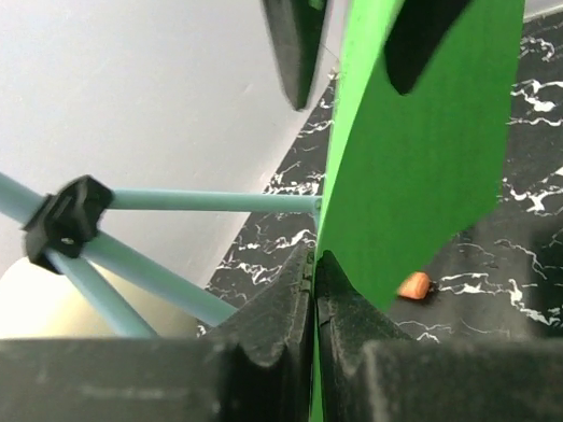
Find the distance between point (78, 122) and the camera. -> approx. 0.683 m
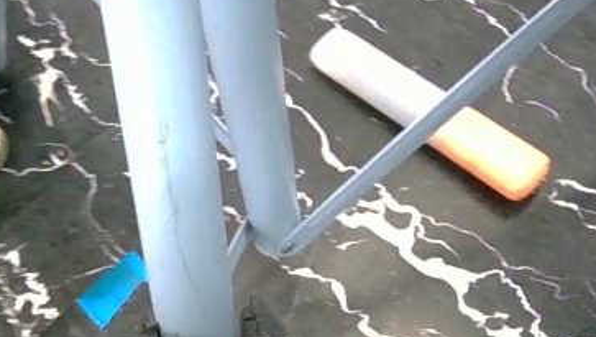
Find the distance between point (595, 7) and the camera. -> approx. 0.357 m
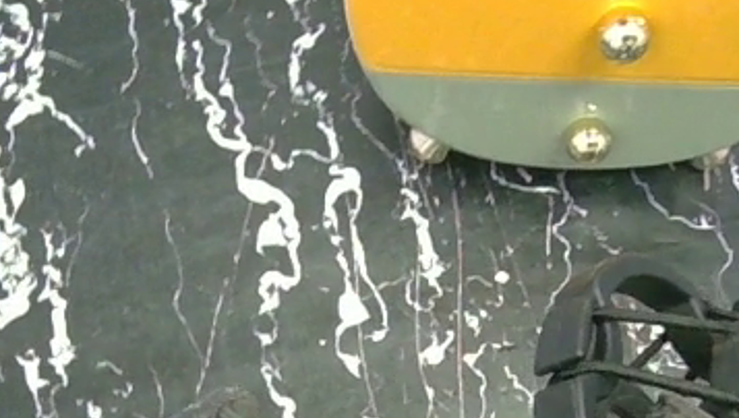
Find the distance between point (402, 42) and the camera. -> approx. 0.396 m
